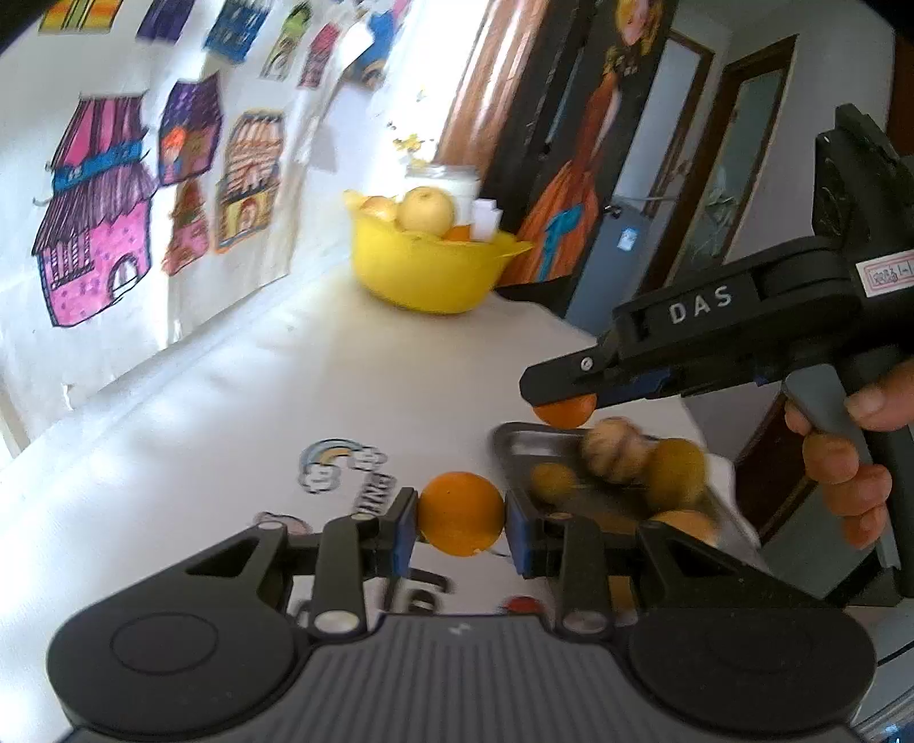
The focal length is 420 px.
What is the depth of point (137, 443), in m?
0.187
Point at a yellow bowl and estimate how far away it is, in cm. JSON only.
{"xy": [420, 272], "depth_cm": 39.8}
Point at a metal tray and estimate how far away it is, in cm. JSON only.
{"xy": [521, 447], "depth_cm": 30.3}
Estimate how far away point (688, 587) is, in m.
0.062
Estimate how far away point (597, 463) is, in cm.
29.2
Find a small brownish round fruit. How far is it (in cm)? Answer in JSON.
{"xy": [674, 473], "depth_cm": 27.3}
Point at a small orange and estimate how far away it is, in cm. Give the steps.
Location: (461, 509)
Opposite edges: (461, 472), (461, 556)
Size in the image = 556 - 472 = 84 px
True size ≈ 2.9 cm
Depth = focal length × true size / size in the image = 420 × 2.9 / 84 = 14.5 cm
